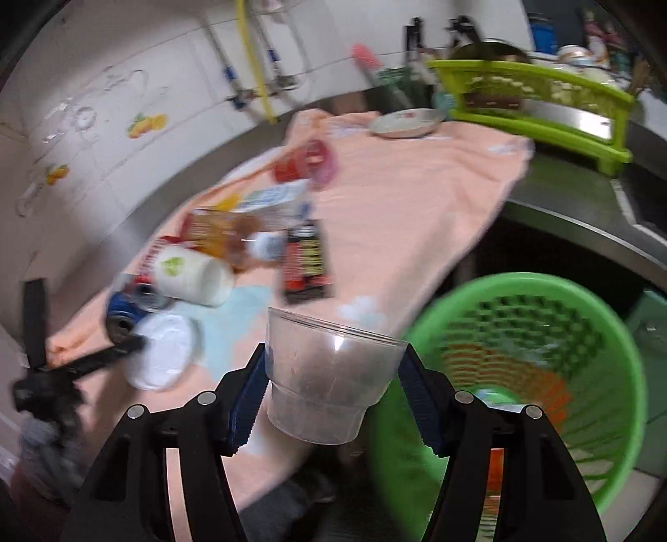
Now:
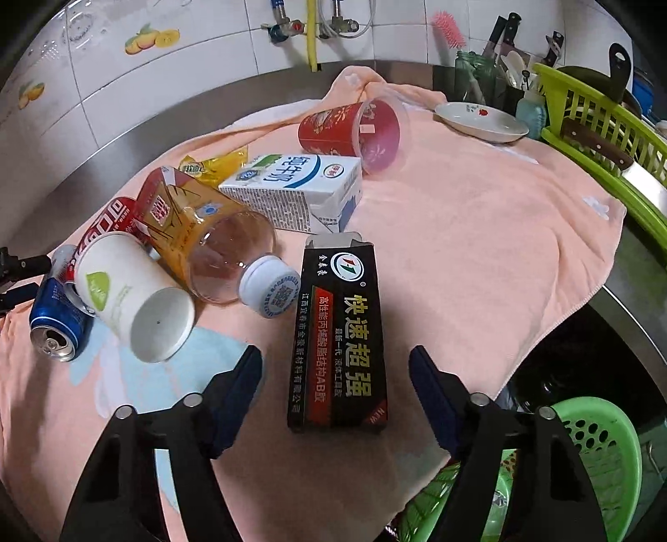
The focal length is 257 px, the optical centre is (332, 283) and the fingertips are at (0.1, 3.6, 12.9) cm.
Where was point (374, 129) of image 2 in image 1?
[322, 158]
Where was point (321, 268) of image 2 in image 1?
[293, 235]
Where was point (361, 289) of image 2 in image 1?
[315, 238]
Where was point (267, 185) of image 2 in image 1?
[258, 206]
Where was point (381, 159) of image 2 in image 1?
[329, 175]
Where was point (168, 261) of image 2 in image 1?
[210, 251]
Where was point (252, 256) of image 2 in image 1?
[255, 234]
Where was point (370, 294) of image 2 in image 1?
[321, 239]
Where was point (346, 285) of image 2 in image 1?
[306, 238]
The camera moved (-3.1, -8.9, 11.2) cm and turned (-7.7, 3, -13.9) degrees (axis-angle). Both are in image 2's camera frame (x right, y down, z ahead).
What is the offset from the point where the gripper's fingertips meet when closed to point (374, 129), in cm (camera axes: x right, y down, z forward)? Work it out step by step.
In image 1: (322, 158)
Lens distortion: too large to triangulate
Depth ≈ 24.6 cm
Right of the camera ≈ 4.7 cm
Down from the camera ≈ -17.1 cm
From the fingertips = (right, down, depth) - fingertips = (4.7, -17.1, 24.6) - (0.1, 3.6, 12.9) = (4.6, -20.7, 11.7) cm
Between the fingers? no
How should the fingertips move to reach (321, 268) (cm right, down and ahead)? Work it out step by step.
In image 1: (293, 235)
Lens distortion: small
Corrected for the turn = (293, 235) rotated by (7.7, -3, 13.9) degrees = (295, 188)
Parallax in y = 188 - 268 = -80 px
Pixels from centre = 188 - 283 = -95 px
Depth = (focal length · move down - pixels from centre · move ahead) / parallax = (257 · (-8.9) - (-95) · 11.2) / (-80) = (-2287.3 - (-1064)) / (-80) = -1223.3 / (-80) = 15.3 cm
Right of the camera = (x - centre x) · depth / focal length = (321 - 332) · 15.3 / 257 = -0.7 cm
Down from the camera = (y - centre y) · depth / focal length = (268 - 283) · 15.3 / 257 = -0.9 cm
From the fingertips = (right, down, depth) - fingertips = (-0.7, -0.9, 15.3) - (0.1, 3.6, 12.9) = (-0.8, -4.5, 2.4) cm
Between the fingers? no
